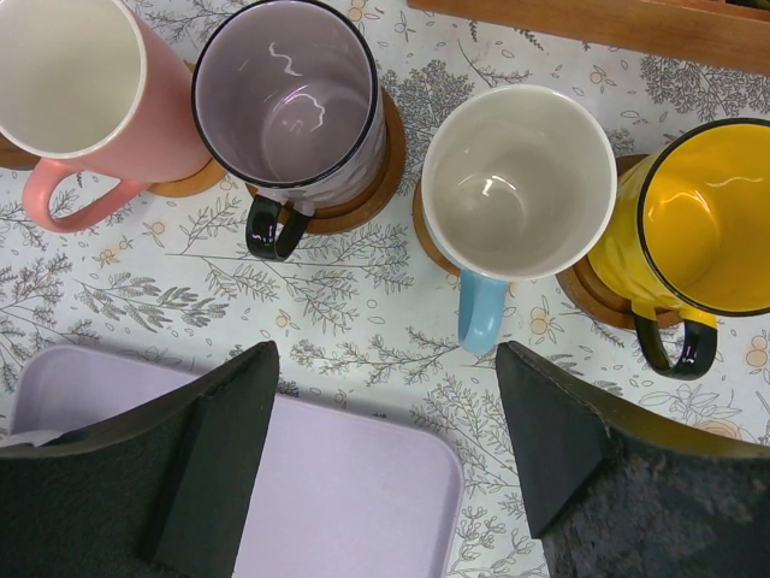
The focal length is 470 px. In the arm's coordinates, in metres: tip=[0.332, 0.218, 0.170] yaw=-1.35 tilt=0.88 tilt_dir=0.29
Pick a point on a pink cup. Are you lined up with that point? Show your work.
Pink cup: pixel (94, 95)
Spot straight below the gripper: (409, 324)
Error right in the image ≈ -0.168 m
Error up in the image ≈ 0.127 m
Image right, in the arm's axes = (cos(yaw), sin(yaw)) = (cos(-1.35), sin(-1.35)) = (0.219, -0.976)
Image up, in the arm's axes = (-sin(yaw), cos(yaw)) = (0.976, 0.219)
Move = error right * image right + error up * image up = -0.168 * (0.219, -0.976) + 0.127 * (0.976, 0.219) = (0.087, 0.192) m
Target = tip + move = (0.332, 0.218) + (0.087, 0.192) = (0.419, 0.410) m
Length of the move = sqrt(0.087^2 + 0.192^2) = 0.211 m
Lined up (within 0.02 m)? 0.211 >= 0.02, so no
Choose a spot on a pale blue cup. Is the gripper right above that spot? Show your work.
Pale blue cup: pixel (520, 180)
Spot straight below the gripper: (409, 324)
Error right in the image ≈ 0.068 m
Error up in the image ≈ 0.088 m
Image right, in the arm's axes = (cos(yaw), sin(yaw)) = (cos(-1.35), sin(-1.35)) = (0.219, -0.976)
Image up, in the arm's axes = (-sin(yaw), cos(yaw)) = (0.976, 0.219)
Move = error right * image right + error up * image up = 0.068 * (0.219, -0.976) + 0.088 * (0.976, 0.219) = (0.101, -0.047) m
Target = tip + move = (0.332, 0.218) + (0.101, -0.047) = (0.433, 0.171) m
Length of the move = sqrt(0.101^2 + (-0.047)^2) = 0.111 m
Lined up (within 0.02 m)? 0.111 >= 0.02, so no
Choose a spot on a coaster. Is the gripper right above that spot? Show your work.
Coaster: pixel (349, 216)
Spot straight below the gripper: (409, 324)
Error right in the image ≈ -0.038 m
Error up in the image ≈ 0.070 m
Image right, in the arm's axes = (cos(yaw), sin(yaw)) = (cos(-1.35), sin(-1.35)) = (0.219, -0.976)
Image up, in the arm's axes = (-sin(yaw), cos(yaw)) = (0.976, 0.219)
Move = error right * image right + error up * image up = -0.038 * (0.219, -0.976) + 0.070 * (0.976, 0.219) = (0.060, 0.052) m
Target = tip + move = (0.332, 0.218) + (0.060, 0.052) = (0.392, 0.270) m
Length of the move = sqrt(0.060^2 + 0.052^2) = 0.079 m
Lined up (within 0.02 m)? 0.079 >= 0.02, so no
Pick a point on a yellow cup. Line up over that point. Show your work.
Yellow cup: pixel (682, 246)
Spot straight below the gripper: (409, 324)
Error right in the image ≈ 0.168 m
Error up in the image ≈ 0.049 m
Image right, in the arm's axes = (cos(yaw), sin(yaw)) = (cos(-1.35), sin(-1.35)) = (0.219, -0.976)
Image up, in the arm's axes = (-sin(yaw), cos(yaw)) = (0.976, 0.219)
Move = error right * image right + error up * image up = 0.168 * (0.219, -0.976) + 0.049 * (0.976, 0.219) = (0.085, -0.153) m
Target = tip + move = (0.332, 0.218) + (0.085, -0.153) = (0.417, 0.065) m
Length of the move = sqrt(0.085^2 + (-0.153)^2) = 0.175 m
Already lined up (within 0.02 m)? 0.175 >= 0.02, so no
